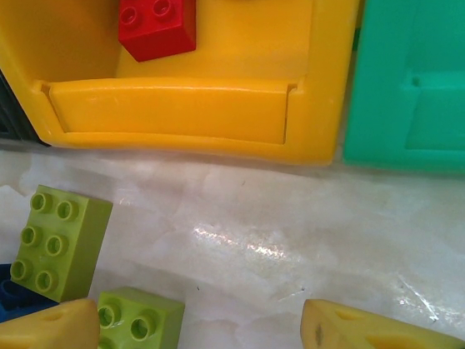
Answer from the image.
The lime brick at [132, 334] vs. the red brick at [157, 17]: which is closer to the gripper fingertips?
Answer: the lime brick
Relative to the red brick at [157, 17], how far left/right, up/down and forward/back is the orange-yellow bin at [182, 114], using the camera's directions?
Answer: right: 12 mm, down: 49 mm, back: 28 mm
